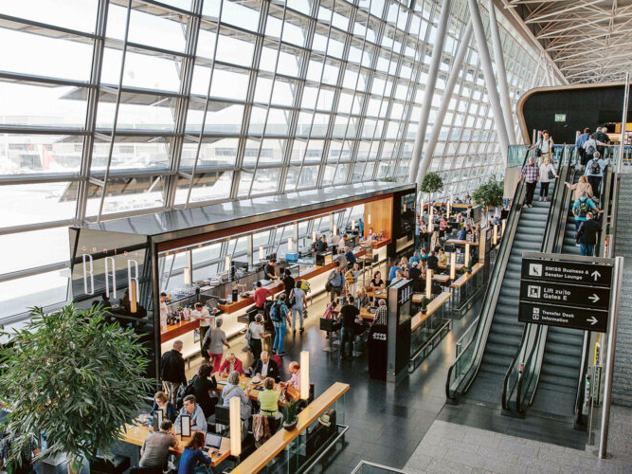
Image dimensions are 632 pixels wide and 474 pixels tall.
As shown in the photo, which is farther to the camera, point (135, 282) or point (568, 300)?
point (135, 282)

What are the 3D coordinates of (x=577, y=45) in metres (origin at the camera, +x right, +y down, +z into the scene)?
(25.38, -18.62, 52.36)

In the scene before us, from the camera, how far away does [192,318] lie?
11169 mm

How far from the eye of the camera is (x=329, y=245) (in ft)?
61.5

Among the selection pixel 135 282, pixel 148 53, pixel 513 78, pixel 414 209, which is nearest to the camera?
pixel 135 282

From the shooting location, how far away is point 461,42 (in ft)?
79.9

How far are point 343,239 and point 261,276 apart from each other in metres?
5.23

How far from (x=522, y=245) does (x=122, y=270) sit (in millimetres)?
9037

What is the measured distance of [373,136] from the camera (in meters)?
22.8

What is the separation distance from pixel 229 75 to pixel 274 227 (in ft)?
16.2

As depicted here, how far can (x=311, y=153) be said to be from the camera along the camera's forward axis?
1927 cm

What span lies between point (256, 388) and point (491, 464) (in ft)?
11.7

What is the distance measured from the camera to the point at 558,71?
58.7 m

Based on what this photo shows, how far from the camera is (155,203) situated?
1360 cm

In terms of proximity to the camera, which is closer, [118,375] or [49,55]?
[118,375]

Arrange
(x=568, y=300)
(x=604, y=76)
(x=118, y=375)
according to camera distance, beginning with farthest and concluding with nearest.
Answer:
(x=604, y=76) → (x=568, y=300) → (x=118, y=375)

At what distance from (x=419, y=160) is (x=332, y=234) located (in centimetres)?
638

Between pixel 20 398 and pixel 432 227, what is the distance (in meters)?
19.6

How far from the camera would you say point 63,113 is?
10.7m

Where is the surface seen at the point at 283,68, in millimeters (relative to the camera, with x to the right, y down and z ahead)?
(-974, -5089, 16399)

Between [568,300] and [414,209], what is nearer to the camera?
[568,300]

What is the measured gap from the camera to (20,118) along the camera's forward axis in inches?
393

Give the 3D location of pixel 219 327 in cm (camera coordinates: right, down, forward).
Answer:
(-178, 167, 1001)
